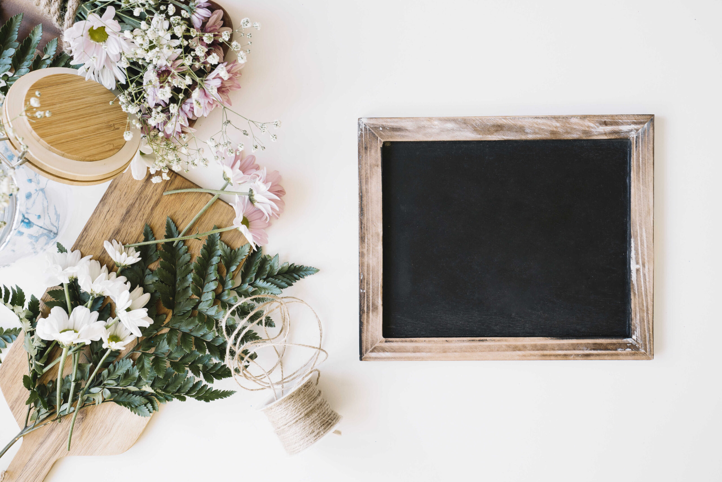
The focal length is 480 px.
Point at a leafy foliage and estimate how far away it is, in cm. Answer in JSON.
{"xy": [170, 333], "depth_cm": 45.4}
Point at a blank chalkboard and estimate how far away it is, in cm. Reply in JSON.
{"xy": [506, 238], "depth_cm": 48.4}
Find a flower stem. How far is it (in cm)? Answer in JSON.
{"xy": [183, 238], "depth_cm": 45.4}
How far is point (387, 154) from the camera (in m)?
0.478
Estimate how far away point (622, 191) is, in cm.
48.2
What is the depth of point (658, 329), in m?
0.499
